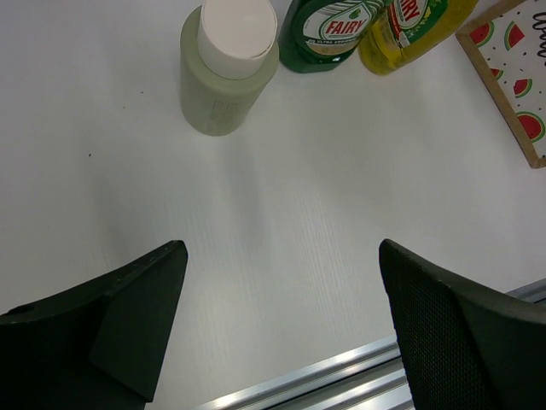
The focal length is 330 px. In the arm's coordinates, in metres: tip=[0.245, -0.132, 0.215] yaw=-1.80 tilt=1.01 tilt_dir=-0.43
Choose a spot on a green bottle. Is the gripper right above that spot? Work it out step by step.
Green bottle: at (322, 32)
Spot straight below the gripper: (224, 244)
Gap right in the image ≈ 0.075 m
Gap up in the image ≈ 0.192 m
Image right, in the arm's axes = (cos(yaw), sin(yaw)) = (cos(-1.80), sin(-1.80)) = (-0.227, -0.974)
Image up, in the arm's axes = (-sin(yaw), cos(yaw)) = (0.974, -0.227)
Move = gap right × image right + gap up × image up = 0.075 × (-0.227, -0.974) + 0.192 × (0.974, -0.227) = (0.170, -0.117) m
Goal = tip + move = (0.245, -0.132) + (0.170, -0.117) = (0.415, -0.249) m
Distance to move = √(0.170² + (-0.117)²) = 0.206 m
Lined up (within 0.02 m)? 0.206 ≥ 0.02, so no
